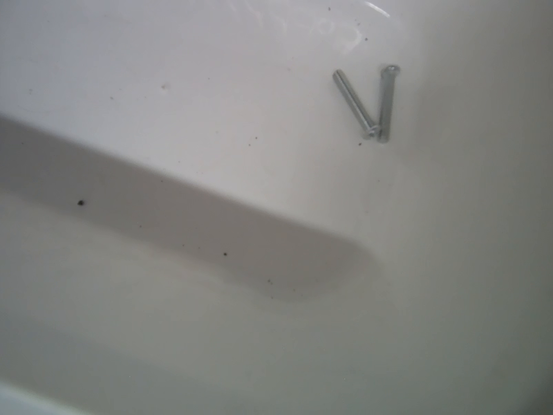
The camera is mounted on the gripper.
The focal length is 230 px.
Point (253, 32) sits 11.1 cm from the camera.
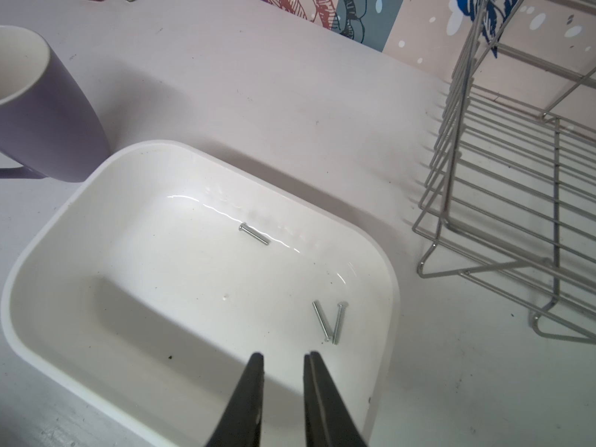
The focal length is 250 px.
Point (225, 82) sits 32.3 cm from the camera.
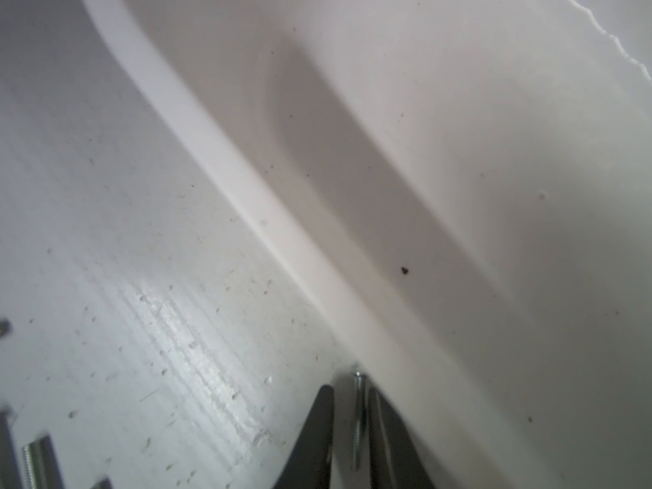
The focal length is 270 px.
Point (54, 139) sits 11.2 cm from the camera.
